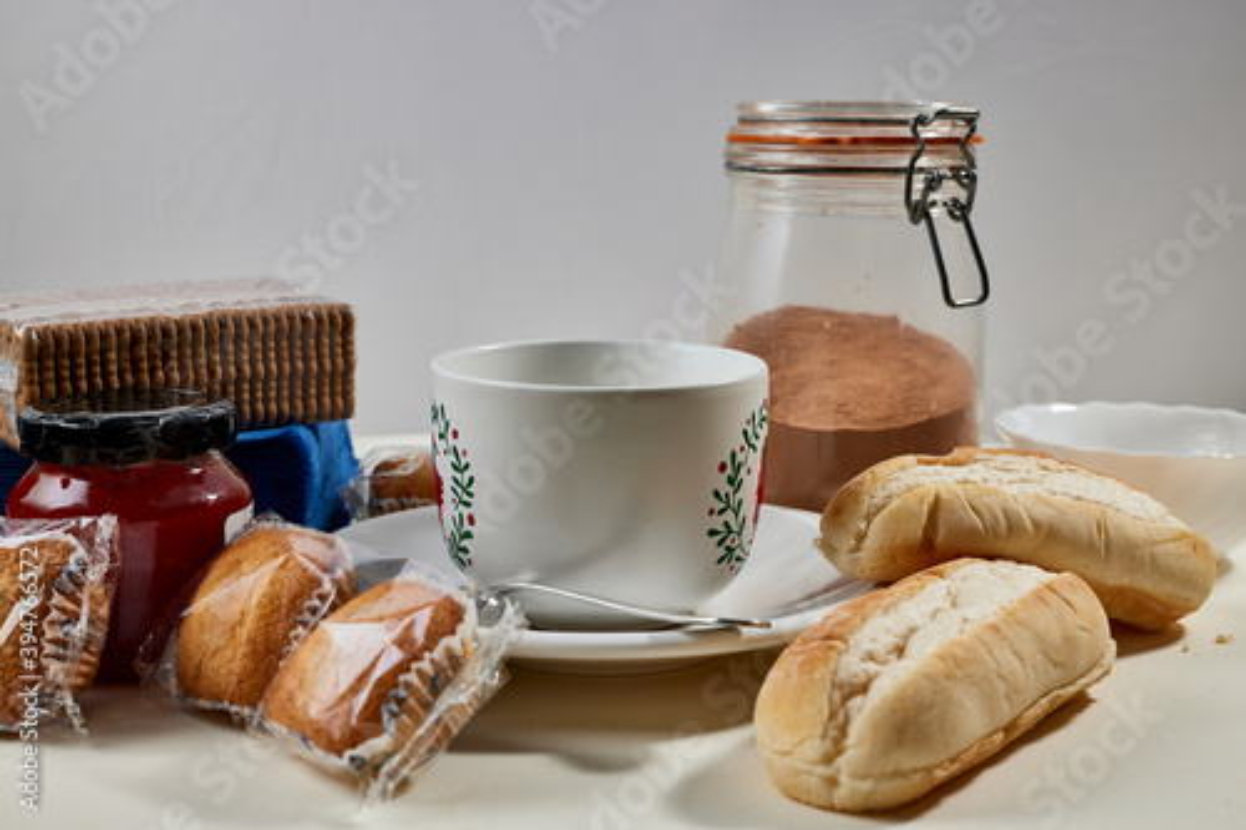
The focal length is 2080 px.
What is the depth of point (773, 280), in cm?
84.7
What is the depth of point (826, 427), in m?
0.81
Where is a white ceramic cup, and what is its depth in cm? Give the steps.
Location: (601, 469)
Opposite edges: (437, 459), (761, 479)
Apparent size = √((761 − 437)² + (479 − 459)²) = 325 px
Physical size ≈ 10.5 cm
Distance = focal length × physical size / apparent size = 2080 × 10.5 / 325 = 67.2 cm
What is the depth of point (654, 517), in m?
0.67
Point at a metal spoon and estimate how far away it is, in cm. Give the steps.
Location: (636, 609)
Opposite edges: (489, 586), (768, 626)
Apparent size = √((768 − 489)² + (626 − 586)²) = 282 px
Physical size ≈ 8.9 cm
Distance = focal length × physical size / apparent size = 2080 × 8.9 / 282 = 65.6 cm
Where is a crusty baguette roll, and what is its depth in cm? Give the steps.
Location: (1022, 529)
Opposite edges: (833, 499), (1212, 559)
Apparent size = √((1212 − 833)² + (559 − 499)²) = 384 px
Physical size ≈ 13.1 cm
Distance = focal length × physical size / apparent size = 2080 × 13.1 / 384 = 71.0 cm
